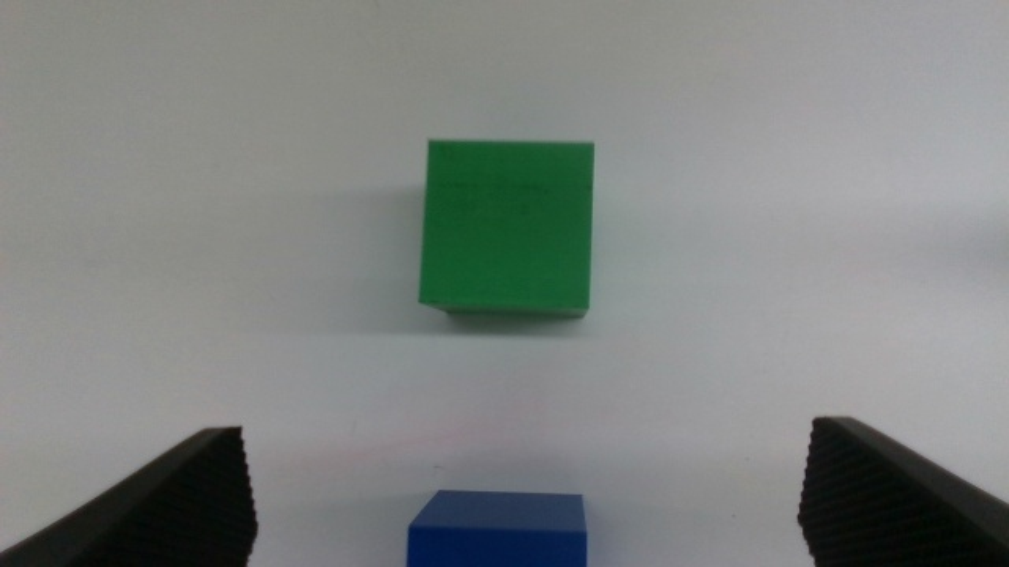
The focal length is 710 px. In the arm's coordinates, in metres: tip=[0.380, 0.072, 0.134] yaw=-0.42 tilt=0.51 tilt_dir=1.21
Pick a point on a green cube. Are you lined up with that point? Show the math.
Green cube: at (510, 229)
Spot straight below the gripper: (533, 437)
Gap right in the picture: about -0.006 m
Gap up in the picture: about 0.061 m
Picture right, in the arm's axes = (cos(yaw), sin(yaw)) = (cos(-0.42), sin(-0.42)) = (0.913, -0.408)
Picture up, in the arm's axes = (-sin(yaw), cos(yaw)) = (0.408, 0.913)
Move = gap right * picture right + gap up * picture up = -0.006 * (0.913, -0.408) + 0.061 * (0.408, 0.913) = (0.019, 0.058) m
Target = tip + move = (0.380, 0.072) + (0.019, 0.058) = (0.399, 0.130) m
Distance to move = sqrt(0.019^2 + 0.058^2) = 0.061 m
Lined up (within 0.02 m)? 0.061 >= 0.02, so no
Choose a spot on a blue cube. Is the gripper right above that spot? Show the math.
Blue cube: at (497, 529)
Spot straight below the gripper: (533, 437)
Gap right in the picture: about -0.010 m
Gap up in the picture: about -0.022 m
Picture right, in the arm's axes = (cos(yaw), sin(yaw)) = (cos(-0.42), sin(-0.42)) = (0.913, -0.408)
Picture up, in the arm's axes = (-sin(yaw), cos(yaw)) = (0.408, 0.913)
Move = gap right * picture right + gap up * picture up = -0.010 * (0.913, -0.408) + (-0.022) * (0.408, 0.913) = (-0.018, -0.016) m
Target = tip + move = (0.380, 0.072) + (-0.018, -0.016) = (0.362, 0.056) m
Distance to move = sqrt((-0.018)^2 + (-0.016)^2) = 0.024 m
Lined up (within 0.02 m)? 0.024 >= 0.02, so no
